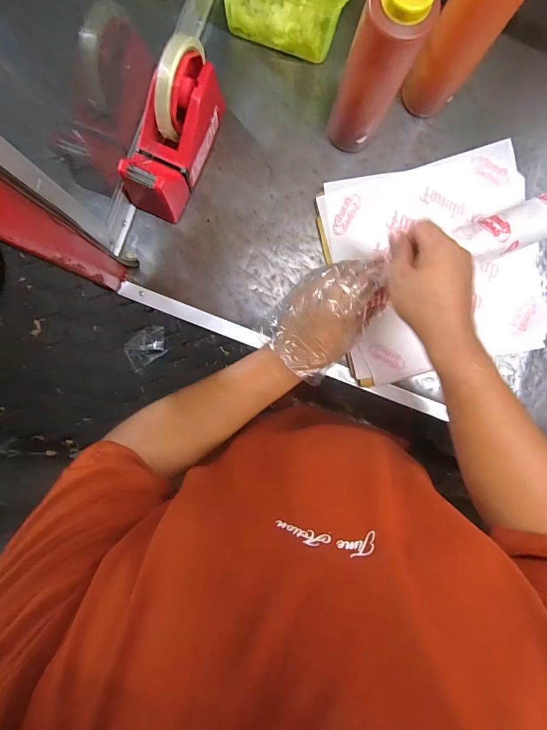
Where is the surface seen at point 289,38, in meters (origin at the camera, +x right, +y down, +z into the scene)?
(0.020, -0.388, 0.438)

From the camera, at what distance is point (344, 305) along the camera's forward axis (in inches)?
15.56

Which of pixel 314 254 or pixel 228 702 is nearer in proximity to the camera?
pixel 228 702

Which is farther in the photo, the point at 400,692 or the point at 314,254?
the point at 314,254

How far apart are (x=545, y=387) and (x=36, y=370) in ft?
5.765

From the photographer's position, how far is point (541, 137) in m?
0.489

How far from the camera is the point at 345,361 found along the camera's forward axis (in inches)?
18.91

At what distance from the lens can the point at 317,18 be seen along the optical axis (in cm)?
44.5

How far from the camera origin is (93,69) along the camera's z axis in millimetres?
365

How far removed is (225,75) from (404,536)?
0.550m

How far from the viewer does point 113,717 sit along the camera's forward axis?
164mm

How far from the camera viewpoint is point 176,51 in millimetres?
356

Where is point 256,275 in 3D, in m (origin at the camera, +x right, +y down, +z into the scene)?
(-0.022, -0.116, 0.474)

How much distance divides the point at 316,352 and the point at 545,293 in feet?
1.091

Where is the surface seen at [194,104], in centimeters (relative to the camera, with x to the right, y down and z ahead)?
(-8.3, -27.4, 38.7)

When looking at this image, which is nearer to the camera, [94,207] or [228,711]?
[228,711]

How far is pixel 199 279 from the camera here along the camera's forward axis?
467 millimetres

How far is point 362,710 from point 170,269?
1.456ft

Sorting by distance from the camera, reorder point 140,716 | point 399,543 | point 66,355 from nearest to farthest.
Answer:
point 140,716 → point 399,543 → point 66,355

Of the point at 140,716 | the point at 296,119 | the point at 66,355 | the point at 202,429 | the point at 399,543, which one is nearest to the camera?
the point at 140,716

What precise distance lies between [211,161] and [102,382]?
134.4cm

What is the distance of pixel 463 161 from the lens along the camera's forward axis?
1.514 feet

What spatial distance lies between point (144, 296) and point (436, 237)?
341mm
